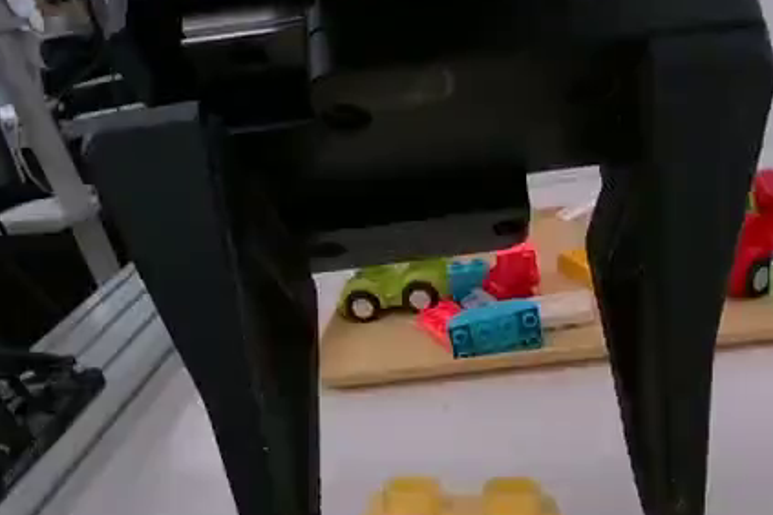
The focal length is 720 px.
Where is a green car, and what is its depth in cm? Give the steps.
Location: (410, 283)
Endpoints: (340, 300), (446, 278)
Size in pixels = √((446 − 340)² + (300 − 278)²) = 108 px
Real size ≈ 8.7 cm
Distance = focal length × real size ÷ size in pixels = 720 × 8.7 ÷ 108 = 58.0 cm
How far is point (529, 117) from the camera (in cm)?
12.3
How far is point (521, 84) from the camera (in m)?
0.114
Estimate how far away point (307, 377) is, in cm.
14.2
